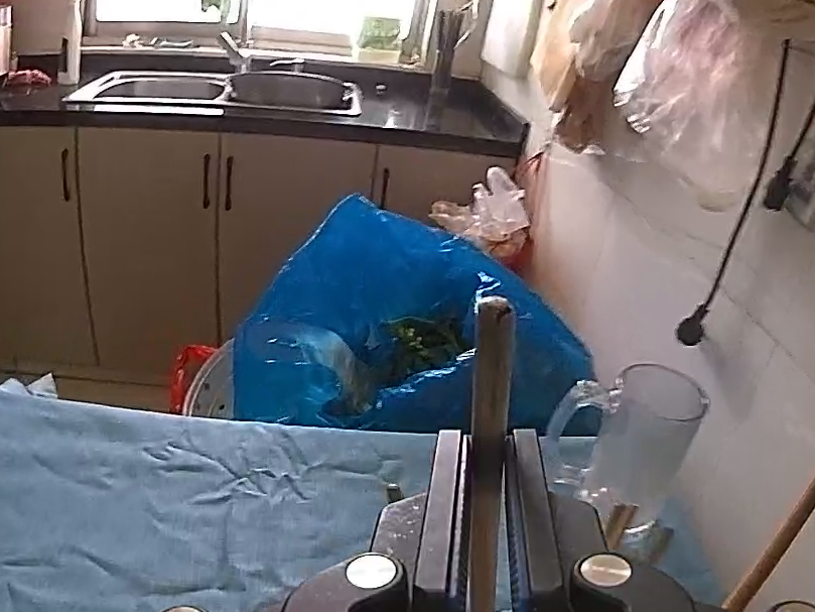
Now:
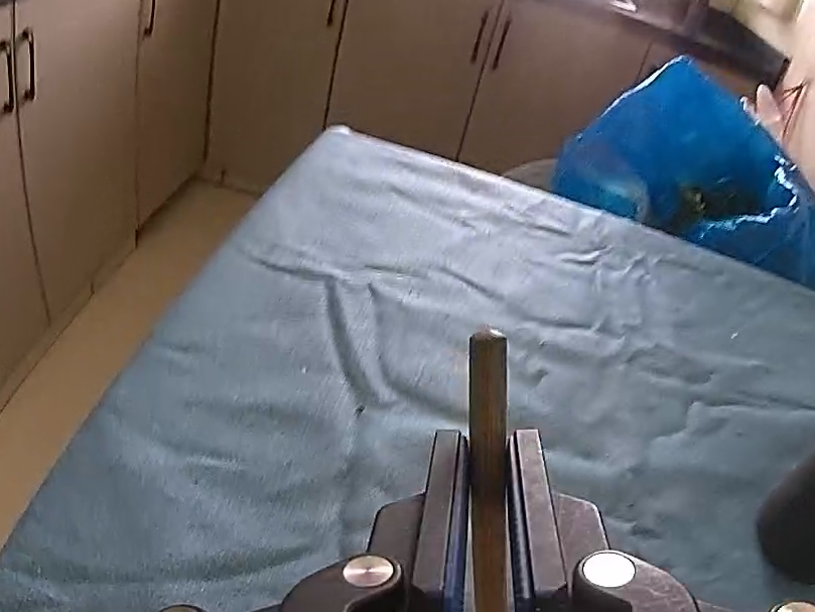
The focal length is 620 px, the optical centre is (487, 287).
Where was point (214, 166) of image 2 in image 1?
[4, 355]
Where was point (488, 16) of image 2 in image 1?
[209, 158]
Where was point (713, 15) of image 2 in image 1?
[458, 86]
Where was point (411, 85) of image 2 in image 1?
[155, 243]
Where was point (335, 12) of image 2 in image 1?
[70, 185]
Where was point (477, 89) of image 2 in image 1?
[217, 234]
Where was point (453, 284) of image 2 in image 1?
[82, 566]
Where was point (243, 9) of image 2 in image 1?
out of view
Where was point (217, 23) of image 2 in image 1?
out of view
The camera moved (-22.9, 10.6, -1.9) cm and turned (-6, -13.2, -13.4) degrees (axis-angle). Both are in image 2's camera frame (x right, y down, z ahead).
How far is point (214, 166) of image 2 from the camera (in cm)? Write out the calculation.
In image 1: (4, 355)
Lens distortion: too large to triangulate
Estimated depth ≈ 169.4 cm
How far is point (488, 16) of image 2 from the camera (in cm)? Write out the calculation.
In image 1: (209, 158)
Lens distortion: too large to triangulate
Estimated depth ≈ 137.8 cm
